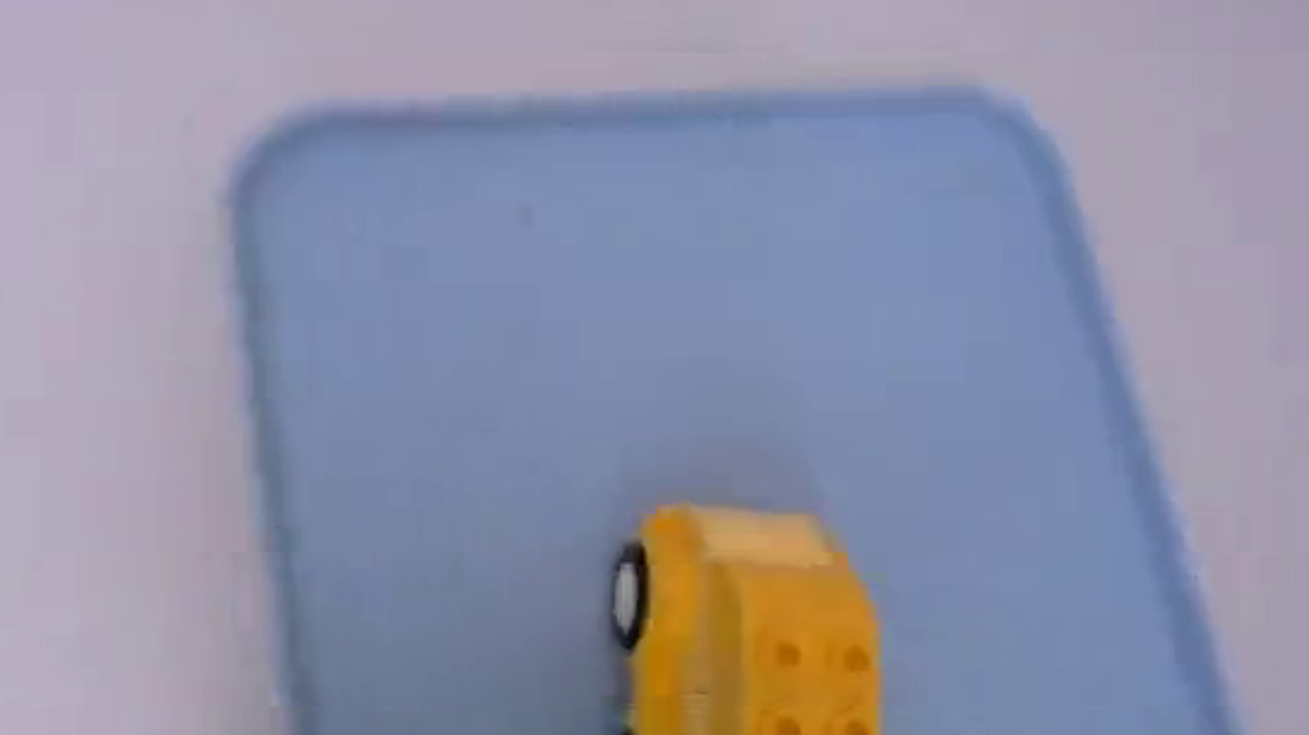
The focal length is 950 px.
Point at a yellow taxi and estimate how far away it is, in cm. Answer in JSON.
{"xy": [793, 704], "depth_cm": 20.0}
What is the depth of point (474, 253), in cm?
27.5
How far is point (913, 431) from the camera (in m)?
0.291
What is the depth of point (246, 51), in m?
0.277
